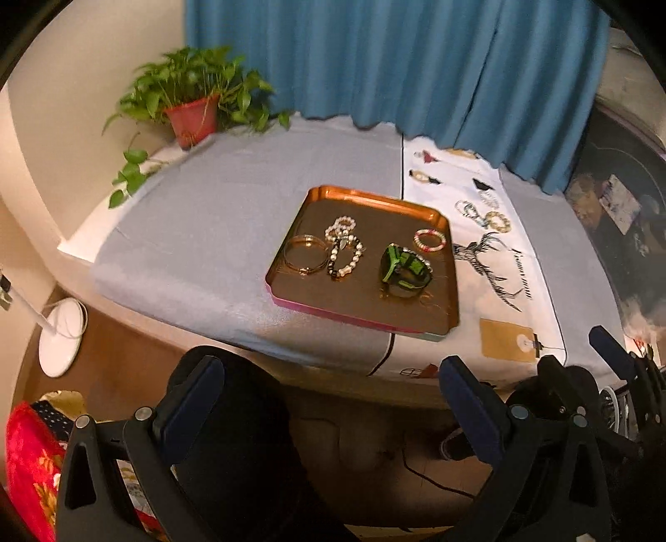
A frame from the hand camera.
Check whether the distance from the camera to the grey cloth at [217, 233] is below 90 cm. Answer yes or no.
yes
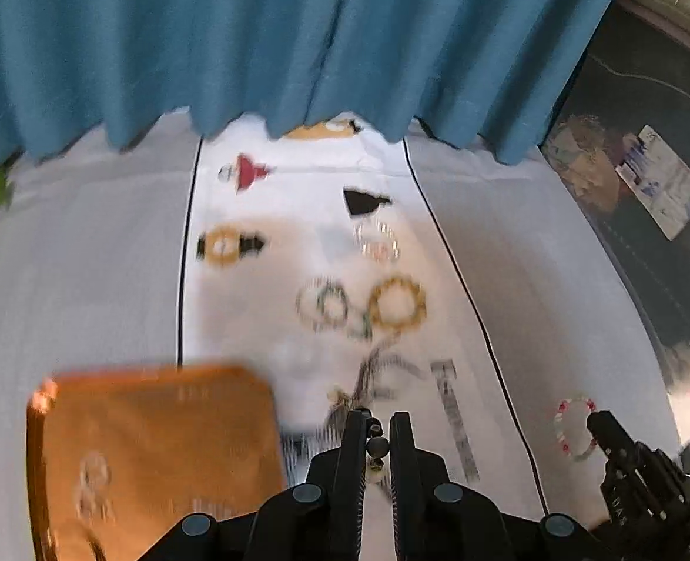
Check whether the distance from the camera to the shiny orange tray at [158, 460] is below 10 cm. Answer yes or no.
no
